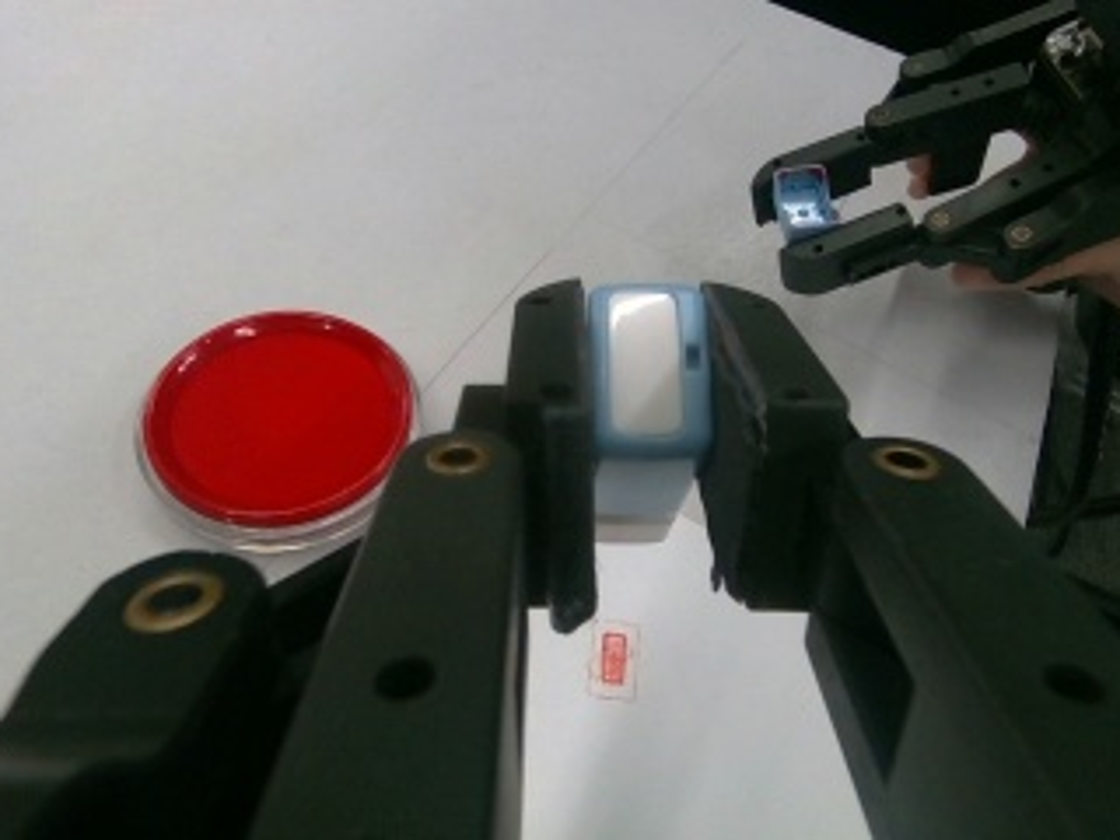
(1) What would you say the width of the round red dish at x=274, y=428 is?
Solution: ~7.4 centimetres
